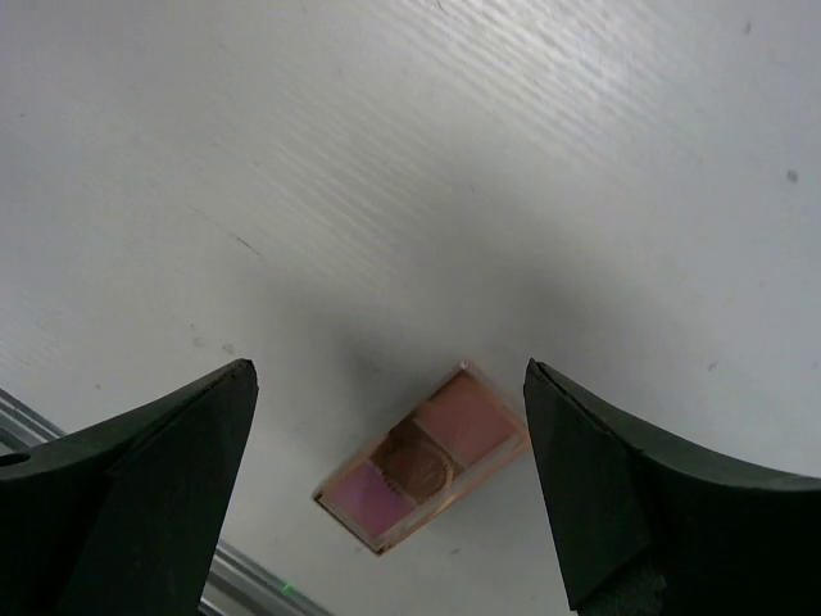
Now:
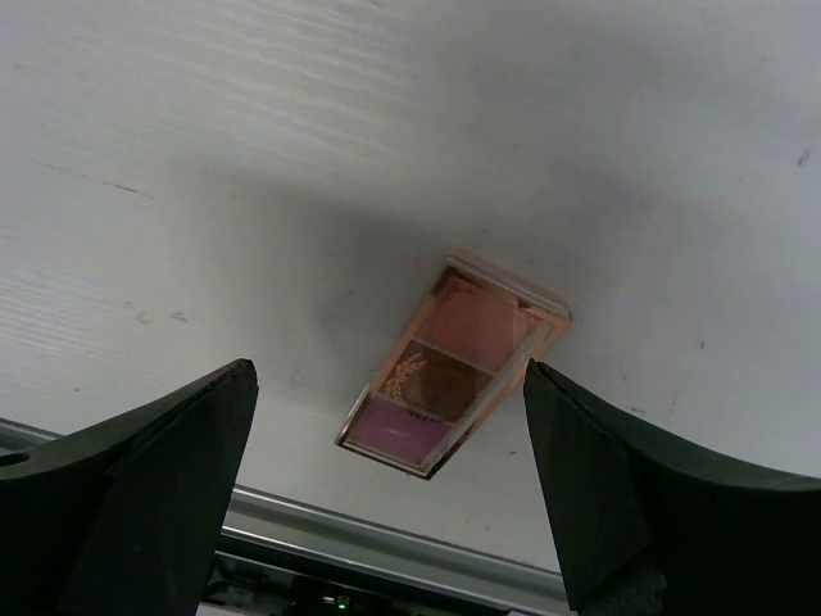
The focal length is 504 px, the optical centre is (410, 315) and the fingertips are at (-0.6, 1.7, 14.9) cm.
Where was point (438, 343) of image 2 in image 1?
[430, 428]
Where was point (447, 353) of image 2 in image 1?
[434, 439]
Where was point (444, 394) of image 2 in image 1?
[419, 475]
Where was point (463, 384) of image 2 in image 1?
[438, 470]
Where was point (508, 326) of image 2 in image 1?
[489, 429]
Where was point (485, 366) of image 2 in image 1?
[461, 459]
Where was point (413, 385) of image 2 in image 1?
[397, 459]
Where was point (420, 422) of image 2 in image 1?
[392, 496]
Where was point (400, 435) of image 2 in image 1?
[370, 504]
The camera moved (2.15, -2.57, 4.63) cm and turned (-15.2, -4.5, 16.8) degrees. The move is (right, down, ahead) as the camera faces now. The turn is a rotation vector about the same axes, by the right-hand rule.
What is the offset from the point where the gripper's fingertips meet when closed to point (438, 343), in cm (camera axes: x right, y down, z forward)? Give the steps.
In image 1: (430, 428)
Lens distortion: small
Corrected for the turn = (430, 428) rotated by (15.2, 4.5, -16.8) degrees = (481, 278)
Parallax in y = 278 − 343 = -65 px
Pixels from centre = 278 − 315 = -37 px
Depth = (focal length × move down − pixels from centre × move ahead) / parallax = (504 × (-2.57) − (-37) × 4.63) / (-65) = (-1295.28 − (-171.31)) / (-65) = -1123.97 / (-65) = 17.3 cm
Right of the camera = (x − centre x) × depth / focal length = (438 − 410) × 17.3 / 504 = 1.0 cm
Down from the camera = (y − centre y) × depth / focal length = (343 − 315) × 17.3 / 504 = 1.0 cm
From the fingertips = (right, down, depth) − fingertips = (1.0, 1.0, 17.3) − (-0.6, 1.7, 14.9) = (1.6, -0.7, 2.4) cm
Between the fingers? no
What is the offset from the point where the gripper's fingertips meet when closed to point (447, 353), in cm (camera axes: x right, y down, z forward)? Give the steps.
In image 1: (434, 439)
Lens distortion: small
Corrected for the turn = (434, 439) rotated by (15.2, 4.5, -16.8) degrees = (487, 287)
Parallax in y = 287 − 353 = -66 px
Pixels from centre = 287 − 315 = -28 px
Depth = (focal length × move down − pixels from centre × move ahead) / parallax = (504 × (-2.57) − (-28) × 4.63) / (-66) = (-1295.28 − (-129.64)) / (-66) = -1165.64 / (-66) = 17.7 cm
Right of the camera = (x − centre x) × depth / focal length = (447 − 410) × 17.7 / 504 = 1.3 cm
Down from the camera = (y − centre y) × depth / focal length = (353 − 315) × 17.7 / 504 = 1.3 cm
From the fingertips = (right, down, depth) − fingertips = (1.3, 1.3, 17.7) − (-0.6, 1.7, 14.9) = (1.9, -0.4, 2.8) cm
Between the fingers? no
